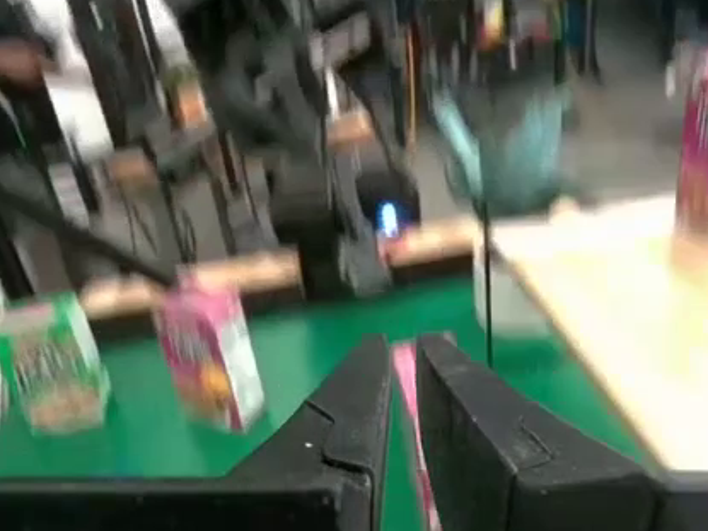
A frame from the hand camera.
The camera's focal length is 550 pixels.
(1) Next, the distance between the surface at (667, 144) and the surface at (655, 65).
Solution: 155.2 cm
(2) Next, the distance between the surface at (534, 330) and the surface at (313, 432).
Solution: 56.3 cm
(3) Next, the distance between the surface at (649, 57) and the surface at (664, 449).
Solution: 531.8 cm
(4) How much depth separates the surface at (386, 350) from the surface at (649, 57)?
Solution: 454.8 cm
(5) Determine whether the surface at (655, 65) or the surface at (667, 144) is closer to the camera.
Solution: the surface at (667, 144)
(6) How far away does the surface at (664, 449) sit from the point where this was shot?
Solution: 23.9 cm
